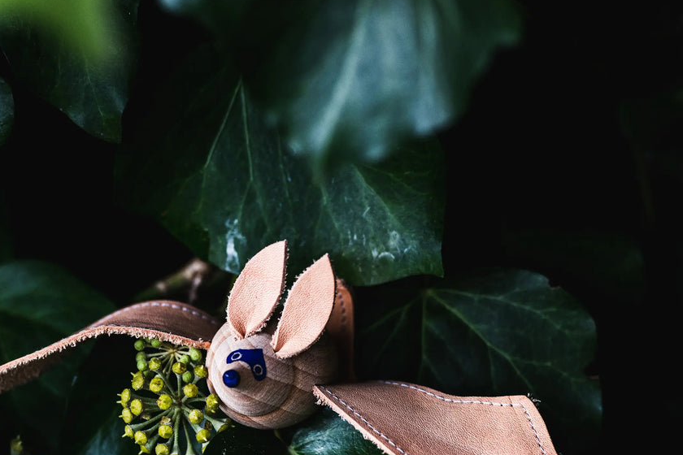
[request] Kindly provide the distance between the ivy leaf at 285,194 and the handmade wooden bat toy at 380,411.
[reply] 2.9 in
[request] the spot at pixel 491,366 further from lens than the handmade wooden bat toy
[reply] yes
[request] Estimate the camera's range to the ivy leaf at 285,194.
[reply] 13.3 in
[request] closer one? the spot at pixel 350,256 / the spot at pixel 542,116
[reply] the spot at pixel 350,256
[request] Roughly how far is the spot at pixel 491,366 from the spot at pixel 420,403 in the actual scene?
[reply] 2.3 in
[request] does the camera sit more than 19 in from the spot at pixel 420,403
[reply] no
